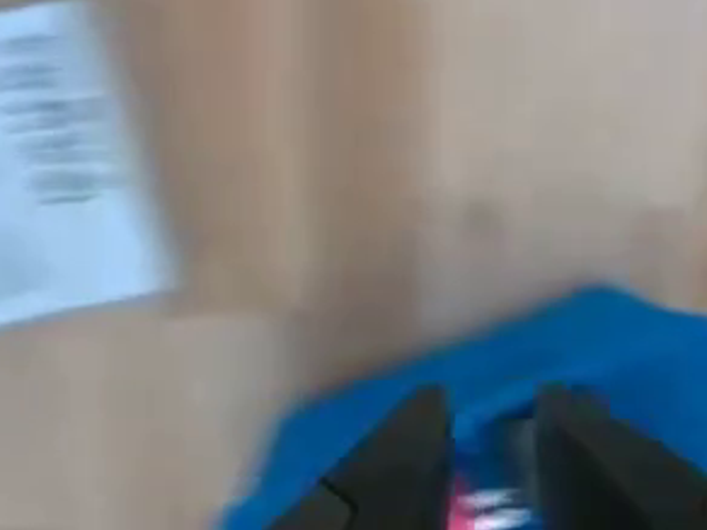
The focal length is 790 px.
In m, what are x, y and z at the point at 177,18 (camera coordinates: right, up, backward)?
(-0.048, 0.068, -0.222)

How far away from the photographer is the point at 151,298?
0.25 m

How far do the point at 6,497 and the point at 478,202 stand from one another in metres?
0.19

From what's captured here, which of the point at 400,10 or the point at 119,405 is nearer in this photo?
the point at 400,10

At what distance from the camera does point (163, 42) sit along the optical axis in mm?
224

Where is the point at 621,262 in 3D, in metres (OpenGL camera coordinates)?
(0.091, 0.001, -0.260)

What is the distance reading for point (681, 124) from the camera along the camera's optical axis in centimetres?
24.3

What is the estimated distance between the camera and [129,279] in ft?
0.78

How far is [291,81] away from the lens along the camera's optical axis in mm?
231

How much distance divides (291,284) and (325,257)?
1.4 cm

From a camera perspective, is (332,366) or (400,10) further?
(332,366)

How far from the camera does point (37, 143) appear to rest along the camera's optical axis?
0.22 meters

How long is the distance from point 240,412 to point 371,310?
0.06 m

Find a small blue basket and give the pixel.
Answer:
(611, 383)

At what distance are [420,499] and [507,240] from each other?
0.19m

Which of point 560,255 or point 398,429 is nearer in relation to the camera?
point 398,429

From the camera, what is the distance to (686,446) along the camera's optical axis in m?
0.26

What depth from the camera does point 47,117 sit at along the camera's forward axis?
216 millimetres
